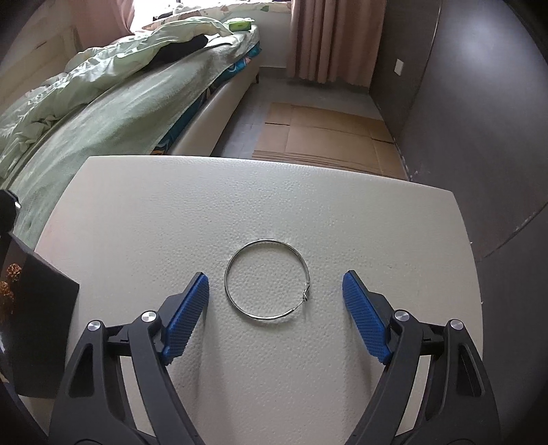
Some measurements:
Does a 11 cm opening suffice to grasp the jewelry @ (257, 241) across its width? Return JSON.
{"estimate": true}
